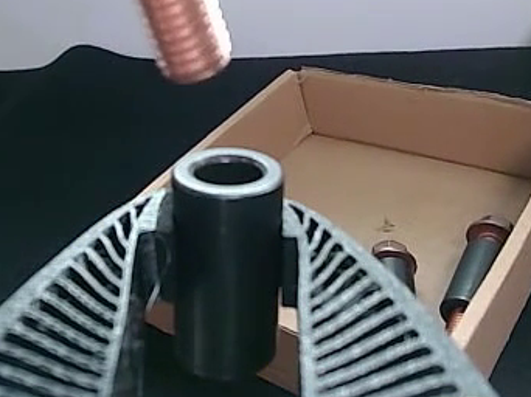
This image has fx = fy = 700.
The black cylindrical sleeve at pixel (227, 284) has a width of 2 cm.
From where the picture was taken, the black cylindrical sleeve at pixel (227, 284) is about 12 cm away.
